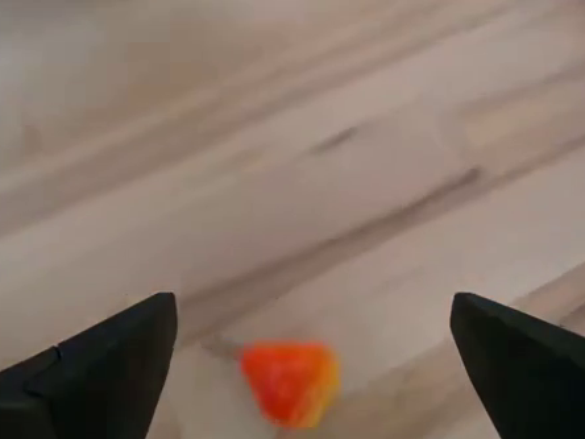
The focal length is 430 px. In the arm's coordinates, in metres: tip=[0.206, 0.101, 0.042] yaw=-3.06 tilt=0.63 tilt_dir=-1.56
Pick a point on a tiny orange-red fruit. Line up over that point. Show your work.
Tiny orange-red fruit: pixel (291, 382)
Where the gripper would land: (301, 329)
Offset right in the picture ≈ -0.004 m
Offset up in the picture ≈ -0.018 m
Picture right, in the arm's axes = (cos(yaw), sin(yaw)) = (cos(-3.06), sin(-3.06)) = (-0.997, -0.082)
Picture up, in the arm's axes = (-sin(yaw), cos(yaw)) = (0.082, -0.997)
Move = offset right × picture right + offset up × picture up = -0.004 × (-0.997, -0.082) + (-0.018) × (0.082, -0.997) = (0.003, 0.018) m
New position = tip + move = (0.206, 0.101) + (0.003, 0.018) = (0.209, 0.119) m
Distance to move = √(0.003² + 0.018²) = 0.018 m
Lined up before the move (within 0.02 m)? 0.018 < 0.02, so yes
